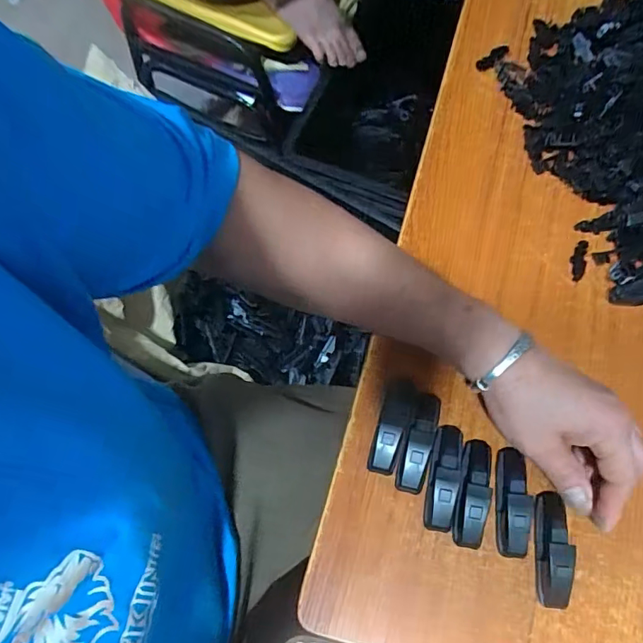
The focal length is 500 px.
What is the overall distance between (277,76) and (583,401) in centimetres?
77.4

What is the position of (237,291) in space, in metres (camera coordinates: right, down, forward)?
(-0.160, -0.048, 1.027)

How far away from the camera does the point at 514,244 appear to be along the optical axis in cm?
43.2

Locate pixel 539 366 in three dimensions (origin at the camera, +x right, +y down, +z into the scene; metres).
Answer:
(0.133, 0.029, 0.295)

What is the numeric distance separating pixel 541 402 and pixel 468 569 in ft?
0.43

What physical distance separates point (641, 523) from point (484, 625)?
13.6cm

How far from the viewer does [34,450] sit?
0.22 m

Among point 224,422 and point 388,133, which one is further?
point 388,133

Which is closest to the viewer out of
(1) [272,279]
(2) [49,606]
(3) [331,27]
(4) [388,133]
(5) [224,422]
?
(2) [49,606]

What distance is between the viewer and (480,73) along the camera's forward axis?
1.689ft

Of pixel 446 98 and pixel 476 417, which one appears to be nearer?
pixel 476 417

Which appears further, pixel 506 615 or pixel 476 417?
pixel 476 417

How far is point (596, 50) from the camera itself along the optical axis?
0.49 metres

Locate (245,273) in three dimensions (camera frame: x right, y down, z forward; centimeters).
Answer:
(-5.0, -2.8, 35.4)

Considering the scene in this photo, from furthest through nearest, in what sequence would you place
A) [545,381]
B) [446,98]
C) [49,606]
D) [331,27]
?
[331,27] > [446,98] > [545,381] > [49,606]

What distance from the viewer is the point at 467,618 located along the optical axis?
0.31 m

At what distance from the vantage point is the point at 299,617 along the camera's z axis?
0.32 m

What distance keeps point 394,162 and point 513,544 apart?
834 mm

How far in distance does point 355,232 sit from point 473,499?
0.19 meters

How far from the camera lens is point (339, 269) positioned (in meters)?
0.33

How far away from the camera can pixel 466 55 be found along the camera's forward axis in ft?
1.73

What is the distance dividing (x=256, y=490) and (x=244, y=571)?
7.0cm

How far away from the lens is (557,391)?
0.945 ft
